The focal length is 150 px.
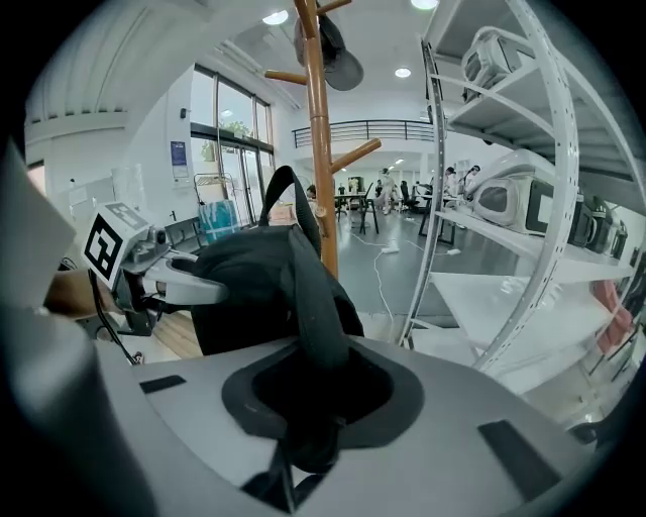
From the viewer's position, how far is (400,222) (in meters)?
3.54

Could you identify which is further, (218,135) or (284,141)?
(284,141)

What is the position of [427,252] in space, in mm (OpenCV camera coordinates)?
(531, -36, 718)

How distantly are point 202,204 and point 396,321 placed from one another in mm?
3617

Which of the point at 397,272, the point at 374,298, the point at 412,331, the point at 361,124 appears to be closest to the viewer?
the point at 412,331

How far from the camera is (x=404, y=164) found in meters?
4.69

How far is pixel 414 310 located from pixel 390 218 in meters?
3.69

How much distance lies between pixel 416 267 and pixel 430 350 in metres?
1.00

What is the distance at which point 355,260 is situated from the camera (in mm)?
1907

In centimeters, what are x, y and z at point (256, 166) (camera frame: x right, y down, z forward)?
(-219.0, -295.5, 413.0)

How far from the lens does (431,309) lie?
3.360 ft

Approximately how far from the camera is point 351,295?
128.8 centimetres

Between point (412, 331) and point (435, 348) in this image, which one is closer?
point (435, 348)

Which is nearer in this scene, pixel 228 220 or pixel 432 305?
pixel 432 305

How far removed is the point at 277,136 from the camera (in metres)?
4.54

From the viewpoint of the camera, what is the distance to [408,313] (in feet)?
3.30

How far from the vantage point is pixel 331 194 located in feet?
0.83

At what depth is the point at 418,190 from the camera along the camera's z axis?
176.36 inches

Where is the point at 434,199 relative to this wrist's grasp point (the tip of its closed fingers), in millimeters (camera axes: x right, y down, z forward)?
(520, -340, 502)

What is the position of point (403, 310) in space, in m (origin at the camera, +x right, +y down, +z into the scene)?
(0.576, 0.381, 1.045)

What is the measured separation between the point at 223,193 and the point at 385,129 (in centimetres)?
580.1

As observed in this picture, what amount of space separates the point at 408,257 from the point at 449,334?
110.5cm

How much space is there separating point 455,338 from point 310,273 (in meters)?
1.32

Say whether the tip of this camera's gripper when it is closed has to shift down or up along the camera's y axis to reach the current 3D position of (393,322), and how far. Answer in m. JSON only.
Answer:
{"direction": "down", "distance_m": 0.402}

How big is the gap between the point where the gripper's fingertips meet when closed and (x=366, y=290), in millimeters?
1294

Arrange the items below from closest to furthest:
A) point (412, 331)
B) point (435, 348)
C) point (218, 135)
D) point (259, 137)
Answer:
point (435, 348) → point (412, 331) → point (218, 135) → point (259, 137)

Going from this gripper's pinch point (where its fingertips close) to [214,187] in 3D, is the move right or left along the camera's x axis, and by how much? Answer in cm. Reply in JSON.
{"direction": "left", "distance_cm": 250.5}
